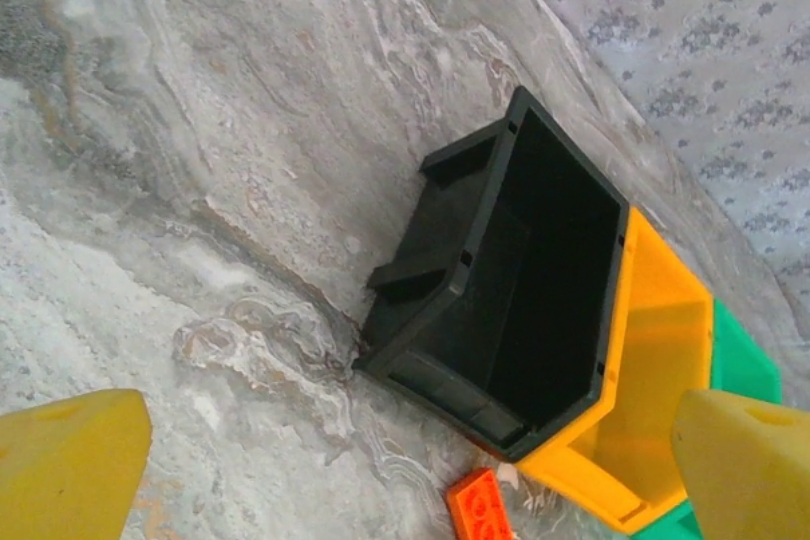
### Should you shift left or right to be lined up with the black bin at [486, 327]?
right

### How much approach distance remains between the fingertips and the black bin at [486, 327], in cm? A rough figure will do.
22 cm

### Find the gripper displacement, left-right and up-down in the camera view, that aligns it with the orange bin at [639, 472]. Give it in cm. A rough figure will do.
right by 16 cm / down by 24 cm

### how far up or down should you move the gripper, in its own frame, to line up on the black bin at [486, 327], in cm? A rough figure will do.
down by 14 cm

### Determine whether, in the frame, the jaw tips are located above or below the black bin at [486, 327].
below

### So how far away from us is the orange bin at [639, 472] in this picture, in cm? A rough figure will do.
36 cm

